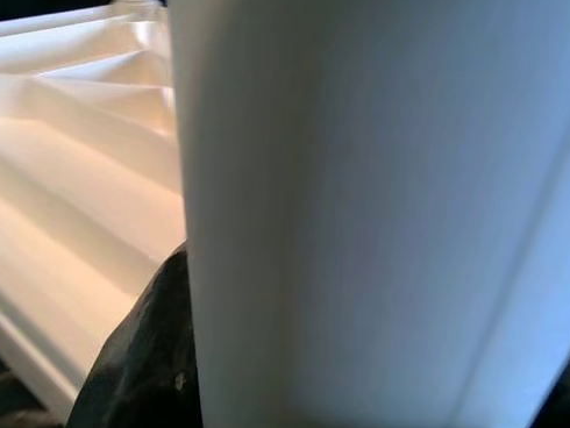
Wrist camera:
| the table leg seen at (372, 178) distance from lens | 4.7 centimeters. |
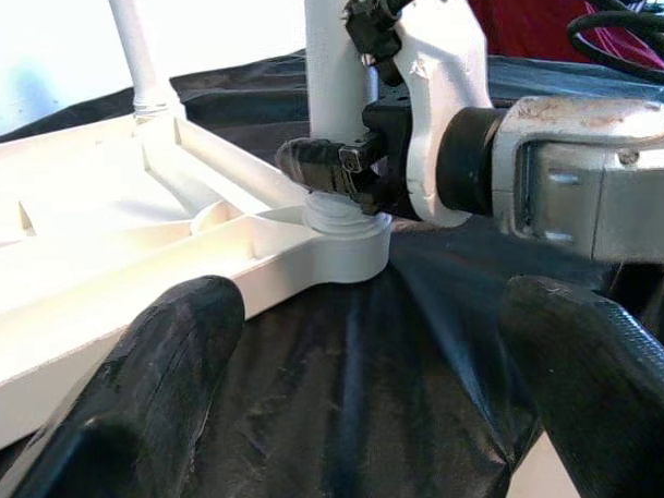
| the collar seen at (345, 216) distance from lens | 24.0 centimeters. |
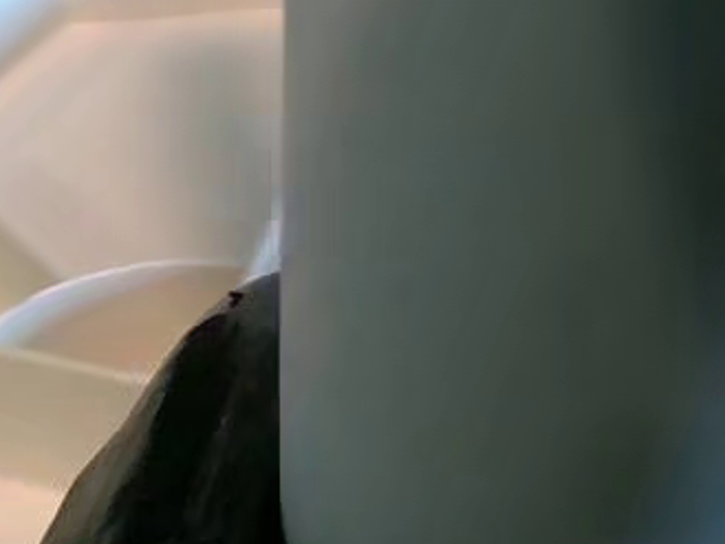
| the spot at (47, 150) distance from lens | 18.6 centimeters. |
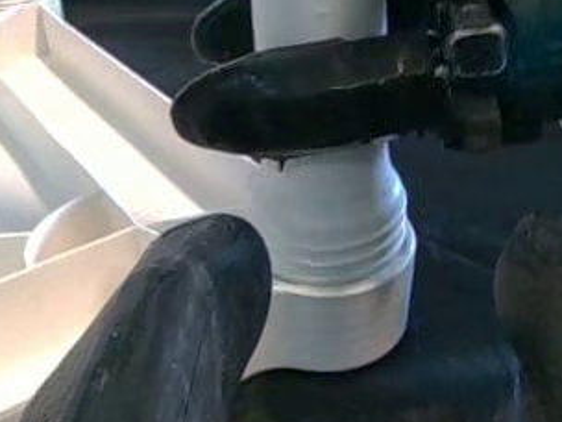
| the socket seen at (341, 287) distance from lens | 21.1 centimeters. |
